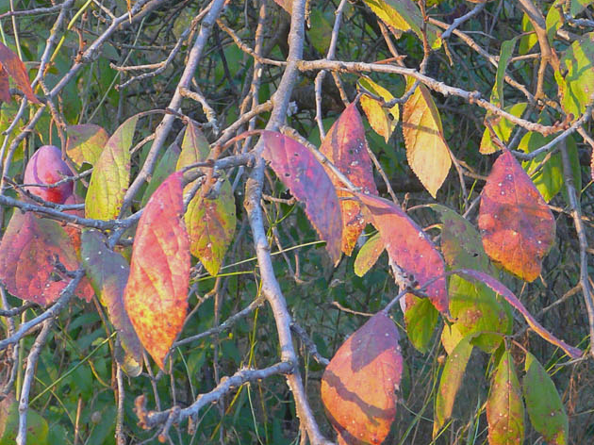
How far does the leaf located at [158, 270] lie from the point of view of this shot?
Options: 10 inches | 2 inches | 5 inches | 21 inches
21 inches
